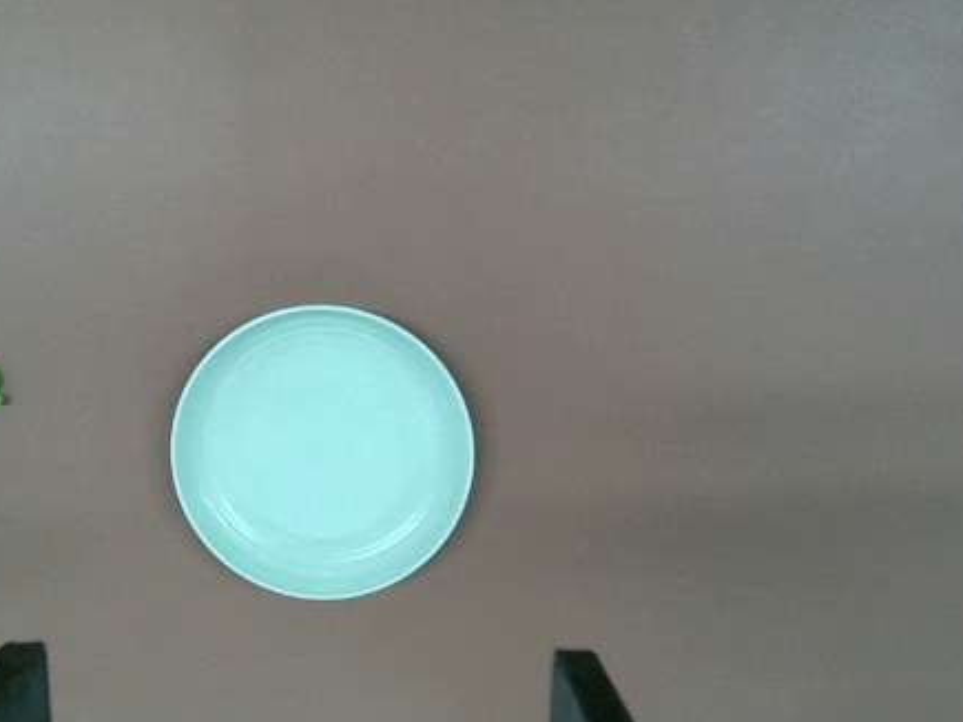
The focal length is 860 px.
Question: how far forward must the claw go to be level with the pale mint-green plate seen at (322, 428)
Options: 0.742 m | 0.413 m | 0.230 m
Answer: 0.413 m

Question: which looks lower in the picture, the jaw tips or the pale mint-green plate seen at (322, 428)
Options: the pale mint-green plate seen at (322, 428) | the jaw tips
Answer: the jaw tips

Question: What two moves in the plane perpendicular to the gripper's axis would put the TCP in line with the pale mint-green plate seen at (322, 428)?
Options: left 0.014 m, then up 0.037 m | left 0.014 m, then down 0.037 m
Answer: left 0.014 m, then down 0.037 m

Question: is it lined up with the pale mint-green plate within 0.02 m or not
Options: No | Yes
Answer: No

